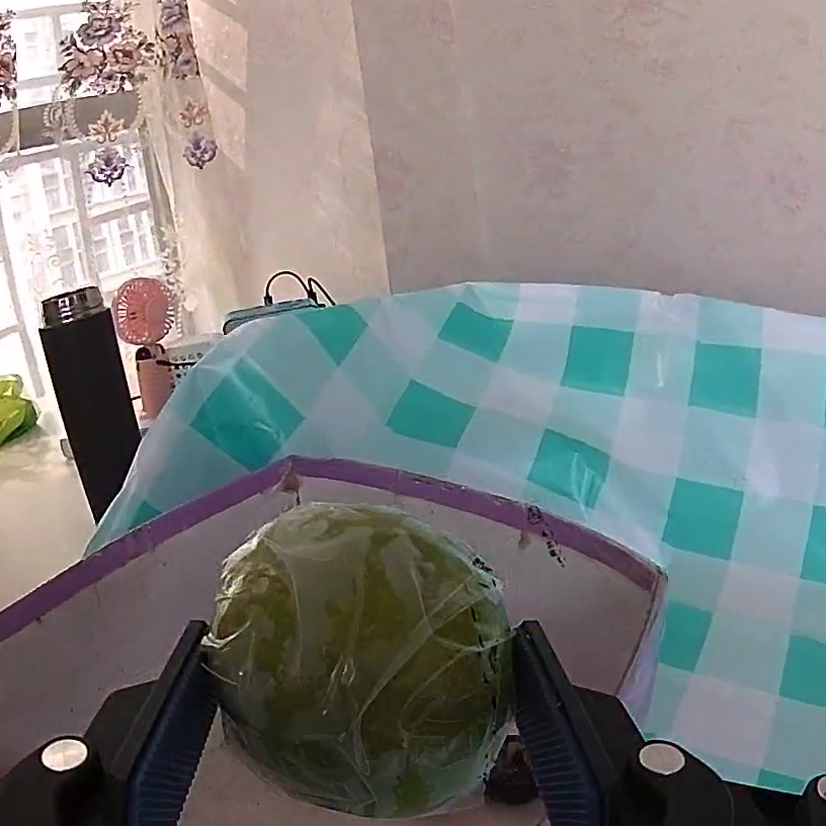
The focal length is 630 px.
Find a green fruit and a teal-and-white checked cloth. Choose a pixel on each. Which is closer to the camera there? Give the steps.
Green fruit: at (362, 634), depth ≈ 9.6 cm
Teal-and-white checked cloth: at (728, 451), depth ≈ 42.1 cm
Comparison: 9.6 < 42.1
Closer to the camera: green fruit
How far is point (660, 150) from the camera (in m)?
0.714
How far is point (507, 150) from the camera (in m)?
0.880
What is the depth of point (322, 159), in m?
0.846
